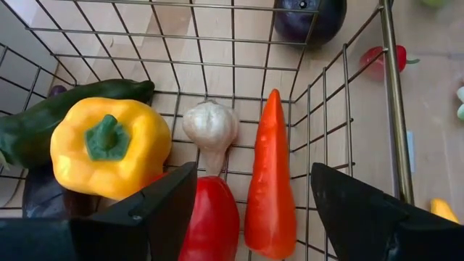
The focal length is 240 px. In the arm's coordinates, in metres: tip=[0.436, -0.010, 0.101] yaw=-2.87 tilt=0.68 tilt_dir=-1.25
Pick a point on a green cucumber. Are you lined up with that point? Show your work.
Green cucumber: pixel (42, 121)
Spot straight below the gripper: (252, 190)
Gap right in the picture ≈ -0.154 m
Gap up in the picture ≈ 0.047 m
Picture right, in the arm's axes = (cos(yaw), sin(yaw)) = (cos(-2.87), sin(-2.87)) = (-0.963, -0.268)
Picture up, in the arm's axes = (-sin(yaw), cos(yaw)) = (0.268, -0.963)
Move = gap right × picture right + gap up × picture up = -0.154 × (-0.963, -0.268) + 0.047 × (0.268, -0.963) = (0.161, -0.004) m
Target = tip + move = (0.436, -0.010) + (0.161, -0.004) = (0.597, -0.014) m
Distance to move = √(0.161² + (-0.004)²) = 0.161 m
Lined up (within 0.02 m)? 0.161 ≥ 0.02, so no
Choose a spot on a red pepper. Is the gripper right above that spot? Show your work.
Red pepper: pixel (214, 217)
Spot straight below the gripper: (252, 190)
Gap right in the picture ≈ -0.025 m
Gap up in the picture ≈ -0.020 m
Picture right, in the arm's axes = (cos(yaw), sin(yaw)) = (cos(-2.87), sin(-2.87)) = (-0.963, -0.268)
Picture up, in the arm's axes = (-sin(yaw), cos(yaw)) = (0.268, -0.963)
Move = gap right × picture right + gap up × picture up = -0.025 × (-0.963, -0.268) + (-0.020) × (0.268, -0.963) = (0.019, 0.026) m
Target = tip + move = (0.436, -0.010) + (0.019, 0.026) = (0.455, 0.016) m
Distance to move = √(0.019² + 0.026²) = 0.032 m
Lined up (within 0.02 m)? 0.032 ≥ 0.02, so no
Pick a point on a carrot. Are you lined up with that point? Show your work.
Carrot: pixel (270, 180)
Spot straight below the gripper: (252, 190)
Gap right in the picture ≈ 0.013 m
Gap up in the picture ≈ 0.006 m
Picture right, in the arm's axes = (cos(yaw), sin(yaw)) = (cos(-2.87), sin(-2.87)) = (-0.963, -0.268)
Picture up, in the arm's axes = (-sin(yaw), cos(yaw)) = (0.268, -0.963)
Move = gap right × picture right + gap up × picture up = 0.013 × (-0.963, -0.268) + 0.006 × (0.268, -0.963) = (-0.011, -0.009) m
Target = tip + move = (0.436, -0.010) + (-0.011, -0.009) = (0.425, -0.019) m
Distance to move = √((-0.011)² + (-0.009)²) = 0.014 m
Lined up (within 0.02 m)? 0.014 < 0.02, so yes
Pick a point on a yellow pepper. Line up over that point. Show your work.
Yellow pepper: pixel (109, 145)
Spot straight below the gripper: (252, 190)
Gap right in the picture ≈ -0.095 m
Gap up in the picture ≈ 0.025 m
Picture right, in the arm's axes = (cos(yaw), sin(yaw)) = (cos(-2.87), sin(-2.87)) = (-0.963, -0.268)
Picture up, in the arm's axes = (-sin(yaw), cos(yaw)) = (0.268, -0.963)
Move = gap right × picture right + gap up × picture up = -0.095 × (-0.963, -0.268) + 0.025 × (0.268, -0.963) = (0.098, 0.001) m
Target = tip + move = (0.436, -0.010) + (0.098, 0.001) = (0.534, -0.009) m
Distance to move = √(0.098² + 0.001²) = 0.098 m
Lined up before moving (within 0.02 m)? 0.098 ≥ 0.02, so no
